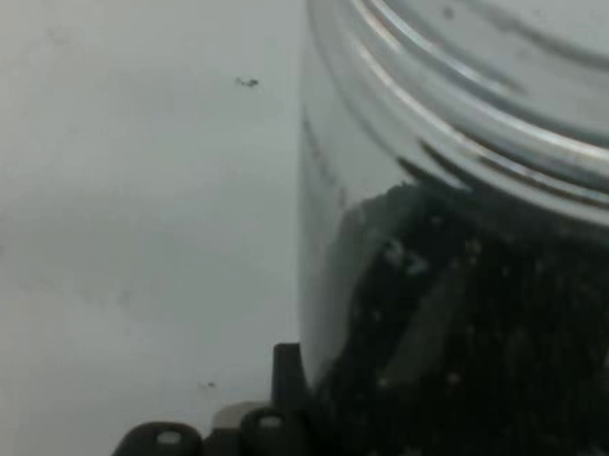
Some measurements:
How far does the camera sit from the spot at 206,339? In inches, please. It's 9.4 in away.
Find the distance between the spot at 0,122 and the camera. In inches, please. About 10.8 in from the camera.
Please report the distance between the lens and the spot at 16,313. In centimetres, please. 24.1 cm or so.
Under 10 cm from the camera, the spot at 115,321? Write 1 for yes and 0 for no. 0
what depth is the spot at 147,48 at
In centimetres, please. Approximately 29.4 cm.
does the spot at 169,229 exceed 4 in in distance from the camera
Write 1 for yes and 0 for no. 1
